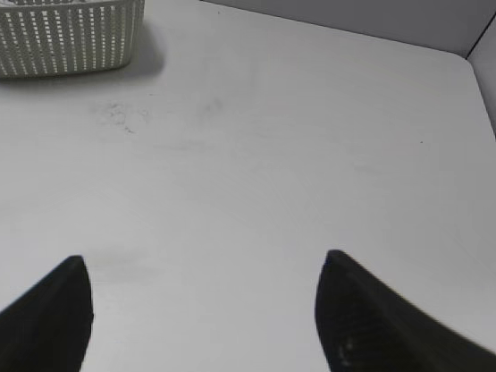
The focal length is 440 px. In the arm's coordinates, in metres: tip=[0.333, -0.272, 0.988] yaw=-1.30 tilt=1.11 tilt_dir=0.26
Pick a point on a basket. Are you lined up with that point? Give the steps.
Basket: pixel (36, 38)
Spot straight below the gripper: below the picture
Error right in the picture: about -0.161 m
Error up in the picture: about 0.350 m
Picture right, in the arm's axes = (cos(yaw), sin(yaw)) = (cos(-1.30), sin(-1.30)) = (0.267, -0.964)
Picture up, in the arm's axes = (-sin(yaw), cos(yaw)) = (0.964, 0.267)
Move = error right * picture right + error up * picture up = -0.161 * (0.267, -0.964) + 0.350 * (0.964, 0.267) = (0.294, 0.249) m
Goal = tip + move = (0.333, -0.272) + (0.294, 0.249) = (0.627, -0.023) m
Distance to move = sqrt(0.294^2 + 0.249^2) = 0.385 m
Lined up (within 0.02 m)? 0.385 >= 0.02, so no
